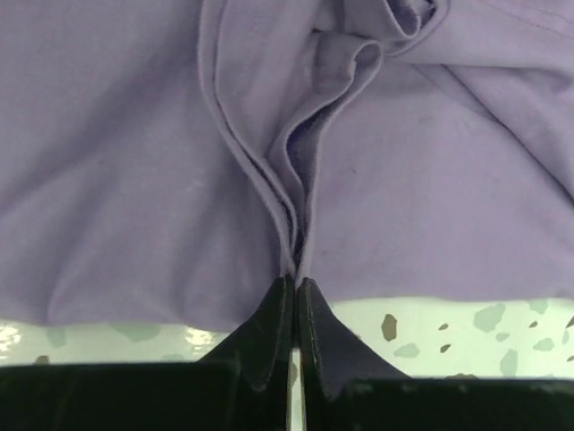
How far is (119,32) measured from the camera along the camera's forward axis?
0.477 ft

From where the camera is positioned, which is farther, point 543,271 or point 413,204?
point 543,271

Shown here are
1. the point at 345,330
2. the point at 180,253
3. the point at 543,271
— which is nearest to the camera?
the point at 345,330

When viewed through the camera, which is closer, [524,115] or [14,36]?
[14,36]

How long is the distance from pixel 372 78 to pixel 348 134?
2.3 centimetres

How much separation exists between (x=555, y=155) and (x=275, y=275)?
137 millimetres

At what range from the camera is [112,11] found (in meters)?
0.14

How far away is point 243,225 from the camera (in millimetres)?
175

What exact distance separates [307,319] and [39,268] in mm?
109

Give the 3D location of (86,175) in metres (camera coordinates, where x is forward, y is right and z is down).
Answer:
(0.160, -0.071, -0.014)

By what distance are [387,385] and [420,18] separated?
0.506 feet

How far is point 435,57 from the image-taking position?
0.559 feet

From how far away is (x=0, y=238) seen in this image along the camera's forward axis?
6.11 inches

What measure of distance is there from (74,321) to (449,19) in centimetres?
17.7

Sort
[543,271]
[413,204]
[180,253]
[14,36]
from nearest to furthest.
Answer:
1. [14,36]
2. [180,253]
3. [413,204]
4. [543,271]

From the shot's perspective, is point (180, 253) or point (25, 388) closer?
point (25, 388)

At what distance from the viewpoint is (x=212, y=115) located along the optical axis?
6.24 inches

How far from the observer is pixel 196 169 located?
0.551 feet

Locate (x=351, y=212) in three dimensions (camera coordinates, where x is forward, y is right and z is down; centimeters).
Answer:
(18.8, 2.7, -0.1)

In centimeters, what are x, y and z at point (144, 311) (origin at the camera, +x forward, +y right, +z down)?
(17.1, -5.5, 3.7)

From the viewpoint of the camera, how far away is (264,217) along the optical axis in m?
0.17

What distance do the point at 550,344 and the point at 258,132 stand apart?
0.663 ft

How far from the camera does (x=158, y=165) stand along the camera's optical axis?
165 mm
